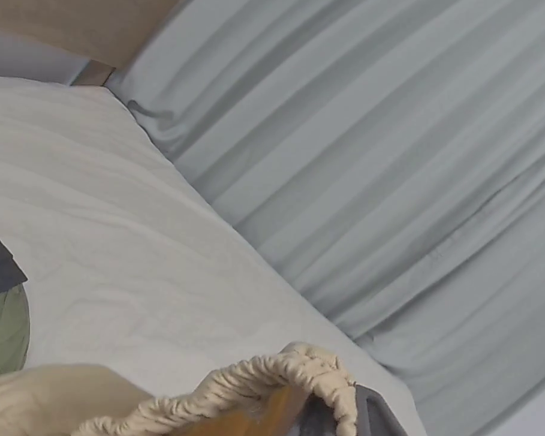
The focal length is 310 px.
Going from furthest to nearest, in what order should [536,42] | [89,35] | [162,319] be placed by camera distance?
[536,42] > [89,35] > [162,319]

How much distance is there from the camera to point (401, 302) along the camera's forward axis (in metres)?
1.257

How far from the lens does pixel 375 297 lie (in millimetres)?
1290

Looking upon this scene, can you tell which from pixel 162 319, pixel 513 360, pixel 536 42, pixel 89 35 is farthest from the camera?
pixel 513 360

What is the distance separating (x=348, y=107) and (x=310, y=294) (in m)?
0.800

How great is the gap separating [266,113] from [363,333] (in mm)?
1045

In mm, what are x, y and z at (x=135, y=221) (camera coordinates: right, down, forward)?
(-323, 7, 725)

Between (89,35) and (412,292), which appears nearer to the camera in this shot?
(89,35)

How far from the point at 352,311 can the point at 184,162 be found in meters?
0.949

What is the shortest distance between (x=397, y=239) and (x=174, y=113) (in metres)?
1.022

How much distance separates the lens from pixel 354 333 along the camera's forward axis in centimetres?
134.2

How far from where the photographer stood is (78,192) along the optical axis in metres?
0.618

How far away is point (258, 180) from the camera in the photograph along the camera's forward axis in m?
1.209

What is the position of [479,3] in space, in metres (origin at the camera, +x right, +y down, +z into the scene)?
(0.781, -0.886, 0.920)

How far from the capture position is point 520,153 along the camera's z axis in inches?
42.88

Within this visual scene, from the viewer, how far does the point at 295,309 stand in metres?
1.133

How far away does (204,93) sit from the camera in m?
1.123

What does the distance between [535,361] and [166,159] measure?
2194 mm

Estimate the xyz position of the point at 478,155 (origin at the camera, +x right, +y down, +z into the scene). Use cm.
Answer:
(85.0, -27.4, 110.9)

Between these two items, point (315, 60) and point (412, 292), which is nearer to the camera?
point (315, 60)

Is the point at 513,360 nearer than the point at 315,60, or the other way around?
the point at 315,60

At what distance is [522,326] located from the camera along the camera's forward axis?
126.0 centimetres

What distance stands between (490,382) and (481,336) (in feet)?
1.252
